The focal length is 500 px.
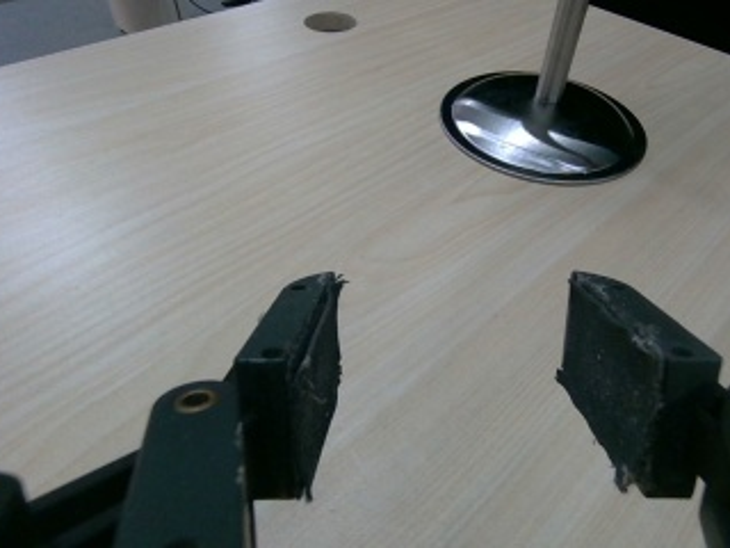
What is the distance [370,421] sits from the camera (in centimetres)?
20.1

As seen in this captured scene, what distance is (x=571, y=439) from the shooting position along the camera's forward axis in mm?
193

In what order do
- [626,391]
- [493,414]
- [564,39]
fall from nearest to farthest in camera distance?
[626,391] → [493,414] → [564,39]

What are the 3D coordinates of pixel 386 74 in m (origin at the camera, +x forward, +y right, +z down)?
(0.401, 0.019, -0.162)

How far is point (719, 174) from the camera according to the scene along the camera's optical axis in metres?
0.314

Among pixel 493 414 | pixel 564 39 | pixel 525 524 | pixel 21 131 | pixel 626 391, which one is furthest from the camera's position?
pixel 21 131

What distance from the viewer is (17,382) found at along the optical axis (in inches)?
8.48

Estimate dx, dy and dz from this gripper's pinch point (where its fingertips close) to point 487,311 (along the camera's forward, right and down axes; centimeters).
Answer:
(12.6, 3.9, 1.1)

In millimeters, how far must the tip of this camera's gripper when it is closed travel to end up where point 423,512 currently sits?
102

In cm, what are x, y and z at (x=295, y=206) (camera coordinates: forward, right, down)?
(29.0, -3.9, -3.9)

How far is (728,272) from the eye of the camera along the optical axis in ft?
0.833

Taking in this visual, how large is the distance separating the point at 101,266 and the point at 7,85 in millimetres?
212

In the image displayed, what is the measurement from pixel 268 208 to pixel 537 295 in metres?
0.156

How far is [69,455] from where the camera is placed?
19.4cm

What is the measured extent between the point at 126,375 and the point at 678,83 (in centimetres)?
46.3

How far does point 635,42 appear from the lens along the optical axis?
0.457m

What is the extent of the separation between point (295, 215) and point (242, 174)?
0.051 meters

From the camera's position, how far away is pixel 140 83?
0.382m

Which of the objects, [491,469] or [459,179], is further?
[459,179]

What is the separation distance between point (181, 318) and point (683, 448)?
213mm

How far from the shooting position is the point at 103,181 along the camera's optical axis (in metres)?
0.303

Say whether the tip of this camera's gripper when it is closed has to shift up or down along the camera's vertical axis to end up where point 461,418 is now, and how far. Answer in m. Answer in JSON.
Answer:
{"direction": "down", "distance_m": 0.052}

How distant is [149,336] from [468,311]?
14.6 centimetres

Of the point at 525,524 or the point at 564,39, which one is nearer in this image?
the point at 525,524

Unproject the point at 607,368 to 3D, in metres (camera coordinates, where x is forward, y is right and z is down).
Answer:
(0.081, 0.041, 0.016)

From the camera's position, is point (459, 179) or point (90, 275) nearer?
point (90, 275)

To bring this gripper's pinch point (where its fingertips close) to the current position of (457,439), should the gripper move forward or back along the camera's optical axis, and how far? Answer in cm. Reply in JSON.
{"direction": "forward", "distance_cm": 8.2}
